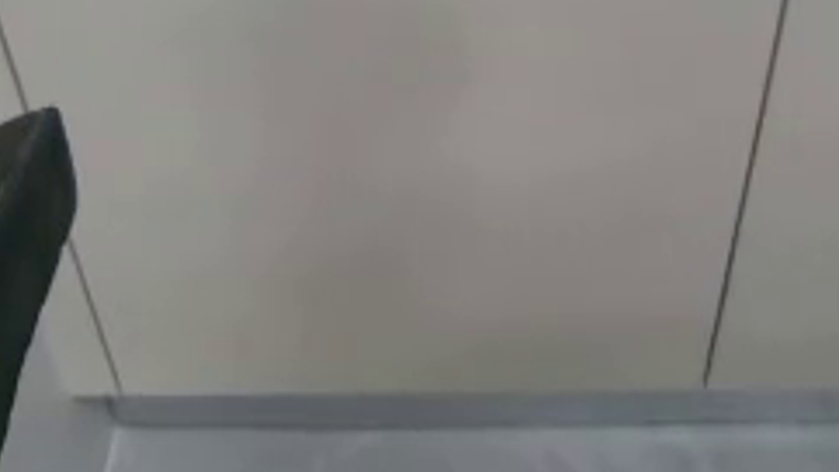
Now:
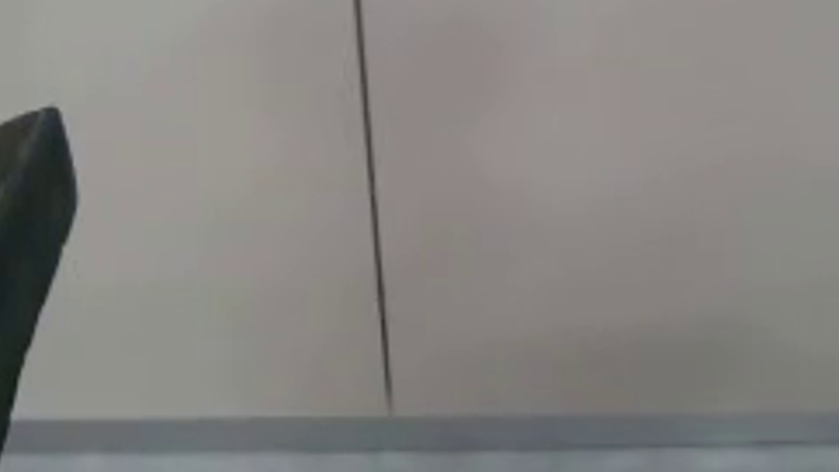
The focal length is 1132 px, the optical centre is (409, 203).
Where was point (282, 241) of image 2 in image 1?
[643, 206]
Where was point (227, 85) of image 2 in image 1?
[637, 49]
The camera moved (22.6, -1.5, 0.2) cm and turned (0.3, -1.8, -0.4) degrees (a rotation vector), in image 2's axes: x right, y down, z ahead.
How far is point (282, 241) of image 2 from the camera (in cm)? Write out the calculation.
Same point in image 1: (643, 206)
Lens distortion: small
With the camera's turn undone = (643, 206) rotated by (-0.3, 1.8, 0.4) degrees = (680, 214)
Parallax in x = 680 − 282 = 398 px
Pixels from centre = 680 − 409 = 271 px
Depth = (focal length × move right − pixels from centre × move ahead) / parallax = (1132 × 22.6 − 271 × 0.2) / 398 = (25583.2 − 54.2) / 398 = 25529 / 398 = 64.1 cm
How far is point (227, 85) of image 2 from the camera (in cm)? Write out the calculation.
Same point in image 1: (637, 49)
Lens distortion: small
With the camera's turn undone = (637, 49) rotated by (-0.3, 1.8, 0.4) degrees = (675, 56)
Parallax in x = 675 − 227 = 448 px
Pixels from centre = 675 − 409 = 266 px
Depth = (focal length × move right − pixels from centre × move ahead) / parallax = (1132 × 22.6 − 266 × 0.2) / 448 = (25583.2 − 53.2) / 448 = 25530 / 448 = 57.0 cm
